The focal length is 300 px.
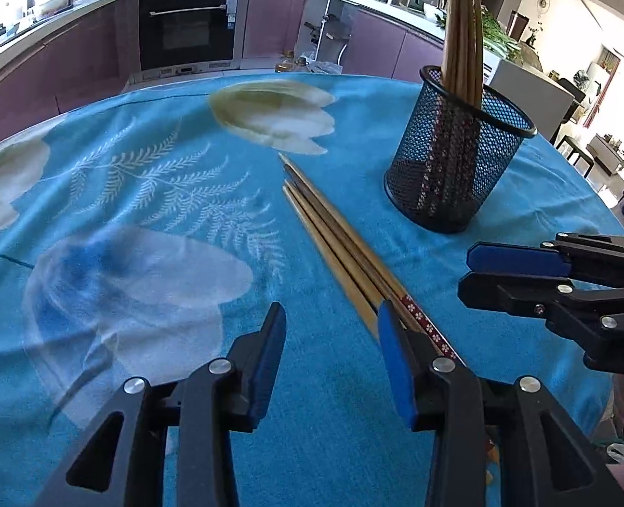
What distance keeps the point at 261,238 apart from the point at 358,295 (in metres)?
0.065

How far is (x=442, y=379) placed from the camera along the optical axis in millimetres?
69

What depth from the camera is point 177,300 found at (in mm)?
143

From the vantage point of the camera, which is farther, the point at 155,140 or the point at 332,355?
the point at 155,140

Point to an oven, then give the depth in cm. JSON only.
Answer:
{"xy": [187, 28], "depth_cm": 155.3}

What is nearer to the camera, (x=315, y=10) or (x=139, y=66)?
(x=315, y=10)

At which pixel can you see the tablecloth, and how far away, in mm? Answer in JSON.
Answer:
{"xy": [134, 232], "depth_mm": 160}

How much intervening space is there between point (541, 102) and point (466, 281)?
1022 mm

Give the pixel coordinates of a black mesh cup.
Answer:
[454, 163]

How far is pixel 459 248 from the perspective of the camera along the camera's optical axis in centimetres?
19.7

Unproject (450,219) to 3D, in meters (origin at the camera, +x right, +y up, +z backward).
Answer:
(0.099, 0.023, -0.195)

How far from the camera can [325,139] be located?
249 millimetres

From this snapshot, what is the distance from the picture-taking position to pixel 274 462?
105 millimetres

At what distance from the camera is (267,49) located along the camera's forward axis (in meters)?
1.950

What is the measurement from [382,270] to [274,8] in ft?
7.780

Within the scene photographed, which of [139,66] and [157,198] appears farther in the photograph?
[139,66]

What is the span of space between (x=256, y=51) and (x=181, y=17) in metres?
0.693

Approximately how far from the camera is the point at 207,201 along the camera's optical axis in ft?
0.608

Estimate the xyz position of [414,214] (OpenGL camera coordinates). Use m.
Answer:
(0.073, 0.027, -0.203)

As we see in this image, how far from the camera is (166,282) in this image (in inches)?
5.81
